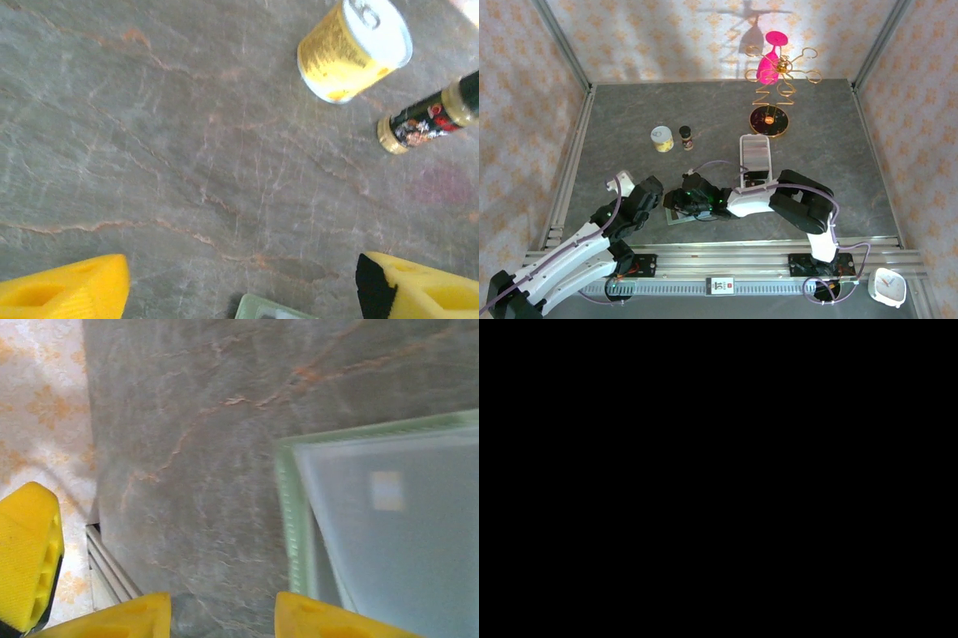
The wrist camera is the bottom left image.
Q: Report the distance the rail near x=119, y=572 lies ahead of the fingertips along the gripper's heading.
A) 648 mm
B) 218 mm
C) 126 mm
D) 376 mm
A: B
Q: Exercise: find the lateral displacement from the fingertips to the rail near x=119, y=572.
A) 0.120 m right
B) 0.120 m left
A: B
